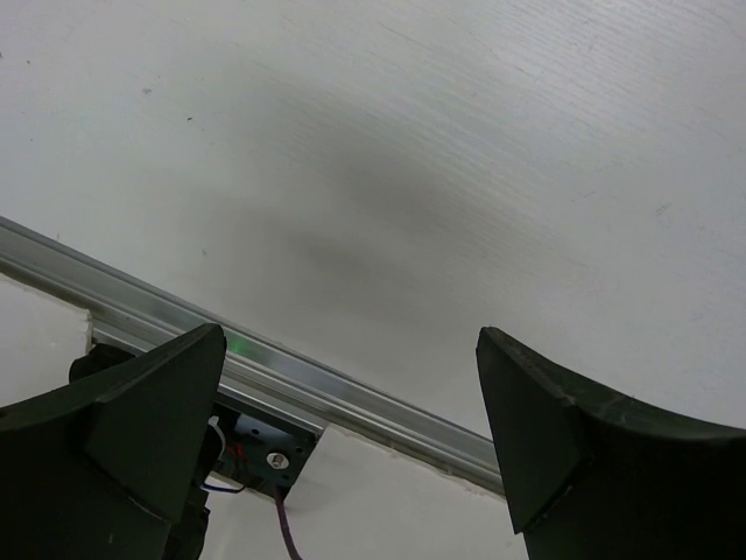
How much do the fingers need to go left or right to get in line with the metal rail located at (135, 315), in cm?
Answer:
Maybe 17.5 cm to the left.
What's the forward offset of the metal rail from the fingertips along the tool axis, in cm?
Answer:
The metal rail: 12.5 cm.
